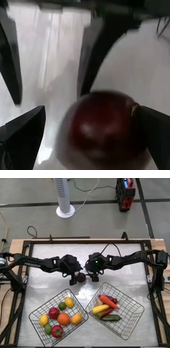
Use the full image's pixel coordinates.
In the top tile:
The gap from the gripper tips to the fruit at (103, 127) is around 1.9 centimetres.
